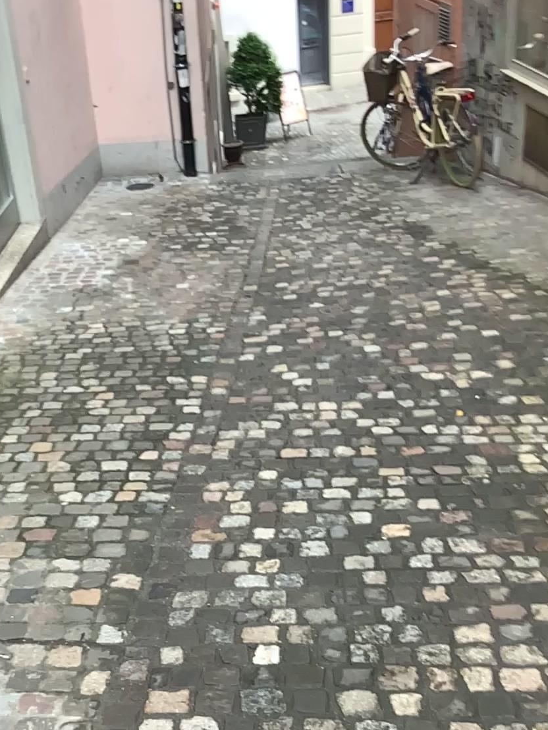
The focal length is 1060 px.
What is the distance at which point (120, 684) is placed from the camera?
2.57m

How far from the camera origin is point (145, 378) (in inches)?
189

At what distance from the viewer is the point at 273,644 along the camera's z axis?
273cm

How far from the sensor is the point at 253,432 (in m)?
4.13

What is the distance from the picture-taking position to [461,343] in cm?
508

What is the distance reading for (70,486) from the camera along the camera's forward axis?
367cm

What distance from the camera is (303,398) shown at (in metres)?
4.46

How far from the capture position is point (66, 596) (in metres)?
2.97

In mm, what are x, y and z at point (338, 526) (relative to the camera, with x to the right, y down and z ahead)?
(205, 517, 3366)

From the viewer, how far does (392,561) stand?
124 inches
